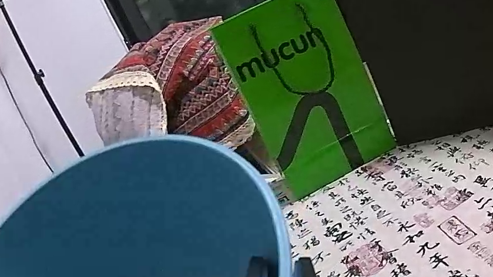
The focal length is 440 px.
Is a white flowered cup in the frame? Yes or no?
No

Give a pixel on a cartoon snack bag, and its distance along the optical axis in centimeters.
No cartoon snack bag visible

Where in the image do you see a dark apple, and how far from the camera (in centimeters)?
No dark apple visible

